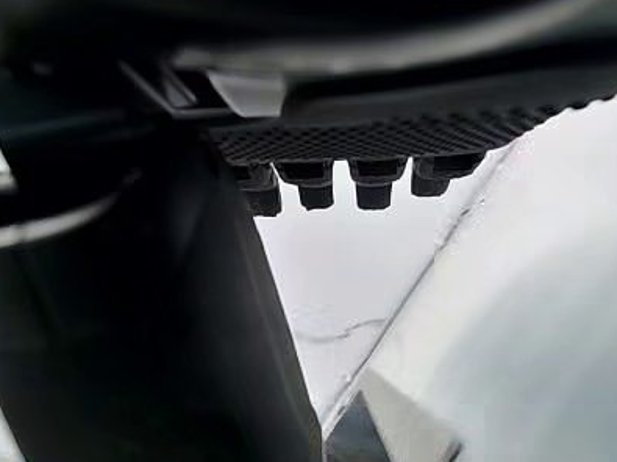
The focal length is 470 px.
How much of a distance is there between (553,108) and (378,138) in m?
0.024

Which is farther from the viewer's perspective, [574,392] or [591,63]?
[574,392]

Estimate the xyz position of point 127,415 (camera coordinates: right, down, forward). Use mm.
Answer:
(-18, 18, 46)

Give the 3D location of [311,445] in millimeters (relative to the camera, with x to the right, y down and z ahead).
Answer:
(0, 35, 73)

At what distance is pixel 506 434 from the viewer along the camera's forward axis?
0.334ft

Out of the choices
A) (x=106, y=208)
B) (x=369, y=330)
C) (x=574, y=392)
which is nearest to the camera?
(x=106, y=208)

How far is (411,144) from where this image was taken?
0.244 feet

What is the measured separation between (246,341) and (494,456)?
3.05 inches

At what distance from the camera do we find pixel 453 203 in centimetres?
54.7

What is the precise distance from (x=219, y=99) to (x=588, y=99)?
40mm

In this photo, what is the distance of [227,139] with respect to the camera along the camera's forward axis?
0.068 m

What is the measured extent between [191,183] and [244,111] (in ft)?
0.049

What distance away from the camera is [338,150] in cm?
7.6

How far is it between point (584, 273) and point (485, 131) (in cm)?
9.1

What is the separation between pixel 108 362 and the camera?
1.72 inches

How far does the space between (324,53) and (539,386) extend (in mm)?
91

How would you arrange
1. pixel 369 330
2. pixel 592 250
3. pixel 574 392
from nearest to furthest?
pixel 574 392
pixel 592 250
pixel 369 330

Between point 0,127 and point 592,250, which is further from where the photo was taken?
point 592,250

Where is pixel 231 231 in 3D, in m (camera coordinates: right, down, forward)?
(-0.009, 0.000, 0.054)

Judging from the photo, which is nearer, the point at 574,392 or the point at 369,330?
the point at 574,392

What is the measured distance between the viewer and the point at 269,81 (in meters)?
0.054

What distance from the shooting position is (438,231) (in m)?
0.543

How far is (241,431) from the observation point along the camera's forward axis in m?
0.052
